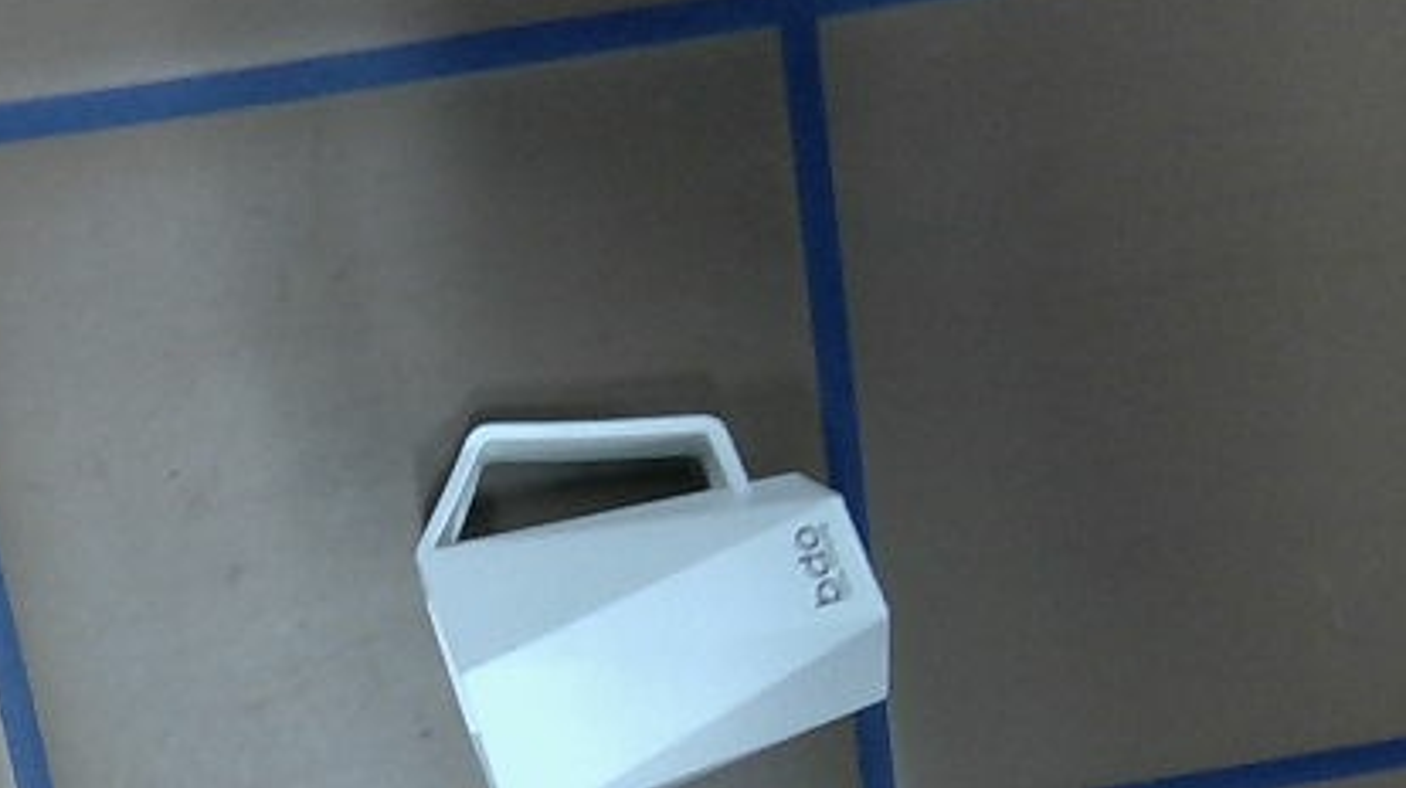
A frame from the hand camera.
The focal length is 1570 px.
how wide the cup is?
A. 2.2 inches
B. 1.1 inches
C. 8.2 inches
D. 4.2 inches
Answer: D
